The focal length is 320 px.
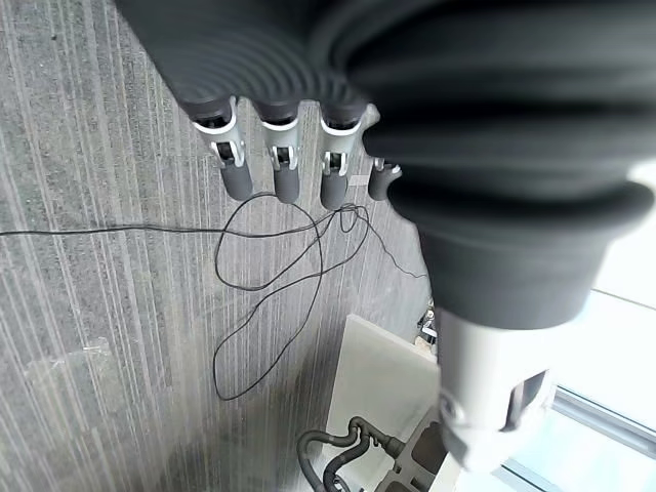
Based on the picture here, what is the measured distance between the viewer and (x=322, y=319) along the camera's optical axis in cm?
141.3

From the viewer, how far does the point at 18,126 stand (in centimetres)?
49.5

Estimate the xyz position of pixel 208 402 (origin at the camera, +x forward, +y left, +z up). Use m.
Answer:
(1.036, 0.405, -0.440)

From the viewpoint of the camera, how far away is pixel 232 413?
1.151m

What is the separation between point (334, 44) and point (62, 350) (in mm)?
844

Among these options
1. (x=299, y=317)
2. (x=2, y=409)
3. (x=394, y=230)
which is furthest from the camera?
(x=394, y=230)

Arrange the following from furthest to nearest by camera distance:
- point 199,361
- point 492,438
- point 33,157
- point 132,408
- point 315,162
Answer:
point 315,162 > point 199,361 > point 132,408 > point 33,157 > point 492,438

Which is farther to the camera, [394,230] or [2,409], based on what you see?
[394,230]

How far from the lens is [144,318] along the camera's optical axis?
77.0 centimetres

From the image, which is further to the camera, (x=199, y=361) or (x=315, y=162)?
(x=315, y=162)

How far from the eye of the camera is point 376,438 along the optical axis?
1271 mm

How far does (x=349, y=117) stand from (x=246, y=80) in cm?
4.9

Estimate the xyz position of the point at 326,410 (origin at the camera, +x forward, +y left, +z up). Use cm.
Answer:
(180.6, 4.7, -81.5)

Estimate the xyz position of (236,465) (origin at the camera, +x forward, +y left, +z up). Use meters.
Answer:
(1.278, 0.390, -0.794)

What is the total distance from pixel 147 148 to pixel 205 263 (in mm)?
309

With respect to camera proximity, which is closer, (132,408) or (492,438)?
(492,438)

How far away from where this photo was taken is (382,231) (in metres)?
1.588

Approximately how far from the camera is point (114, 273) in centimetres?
68.3

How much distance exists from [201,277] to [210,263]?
1.66 inches

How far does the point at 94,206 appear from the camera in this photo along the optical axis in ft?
2.015

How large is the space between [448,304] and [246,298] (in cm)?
98.7

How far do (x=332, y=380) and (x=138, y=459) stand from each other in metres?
0.989

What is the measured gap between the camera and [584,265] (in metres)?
0.060
